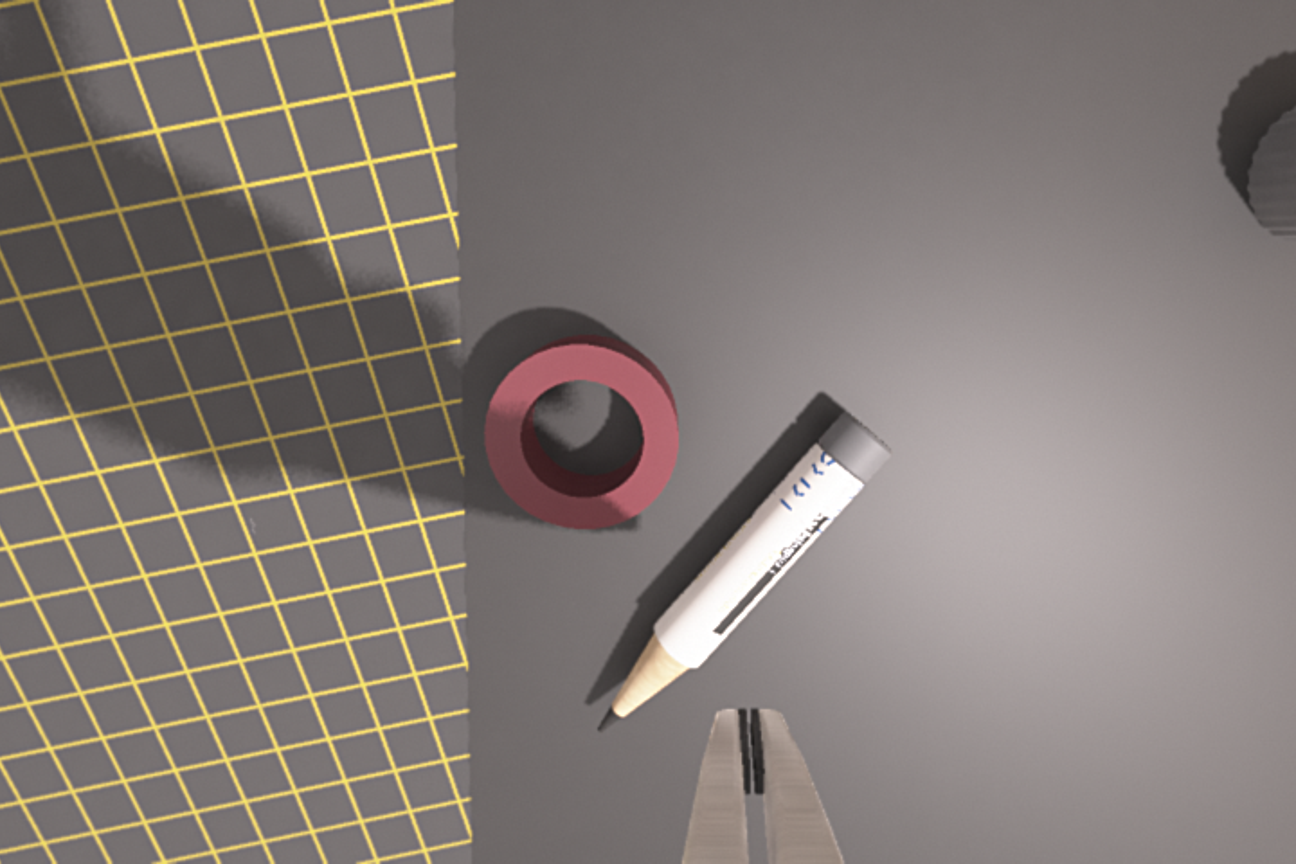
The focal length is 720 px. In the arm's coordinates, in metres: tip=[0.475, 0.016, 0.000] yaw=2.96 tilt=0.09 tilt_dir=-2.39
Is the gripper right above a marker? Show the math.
Marker: pixel (755, 558)
Spot straight below the gripper: (731, 616)
Offset right in the picture: about 0.006 m
Offset up in the picture: about 0.017 m
Picture right, in the arm's axes = (cos(yaw), sin(yaw)) = (cos(2.96), sin(2.96)) = (-0.984, 0.181)
Picture up, in the arm's axes = (-sin(yaw), cos(yaw)) = (-0.181, -0.984)
Move = offset right * picture right + offset up * picture up = 0.006 * (-0.984, 0.181) + 0.017 * (-0.181, -0.984) = (-0.009, -0.016) m
Target = tip + move = (0.475, 0.016) + (-0.009, -0.016) = (0.466, 0.000) m
Distance to move = sqrt((-0.009)^2 + (-0.016)^2) = 0.018 m
Lined up (within 0.02 m)? 0.018 < 0.02, so yes
